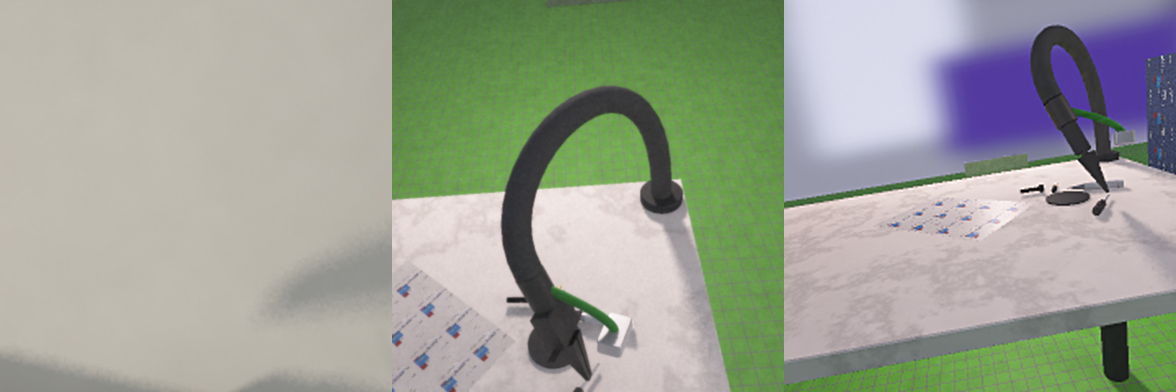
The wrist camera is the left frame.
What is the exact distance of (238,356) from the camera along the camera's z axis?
0.400ft

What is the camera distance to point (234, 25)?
12.7cm

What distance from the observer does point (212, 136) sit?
123 mm

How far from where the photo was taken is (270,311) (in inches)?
4.96

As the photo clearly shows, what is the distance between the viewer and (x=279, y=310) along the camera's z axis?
12.7 cm

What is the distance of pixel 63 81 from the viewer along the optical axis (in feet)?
0.358
